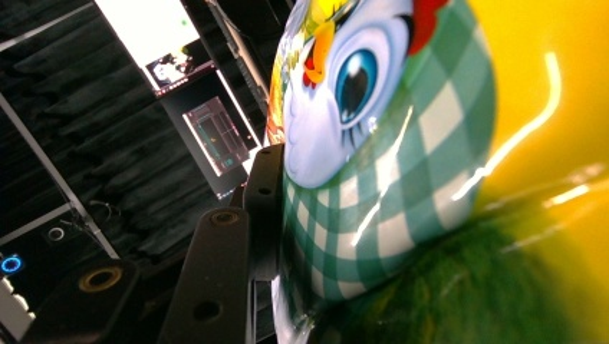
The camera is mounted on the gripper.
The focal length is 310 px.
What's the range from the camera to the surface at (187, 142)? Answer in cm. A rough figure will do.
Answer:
The surface at (187, 142) sits about 174 centimeters away.
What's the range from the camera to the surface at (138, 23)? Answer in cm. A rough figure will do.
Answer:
The surface at (138, 23) sits about 165 centimeters away.
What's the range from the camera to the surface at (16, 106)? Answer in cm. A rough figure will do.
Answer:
The surface at (16, 106) sits about 198 centimeters away.
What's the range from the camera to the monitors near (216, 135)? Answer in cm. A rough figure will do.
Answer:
The monitors near (216, 135) sits about 171 centimeters away.
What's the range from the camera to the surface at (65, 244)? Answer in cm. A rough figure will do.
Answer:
The surface at (65, 244) sits about 202 centimeters away.
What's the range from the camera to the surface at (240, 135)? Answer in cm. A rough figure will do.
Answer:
The surface at (240, 135) sits about 171 centimeters away.
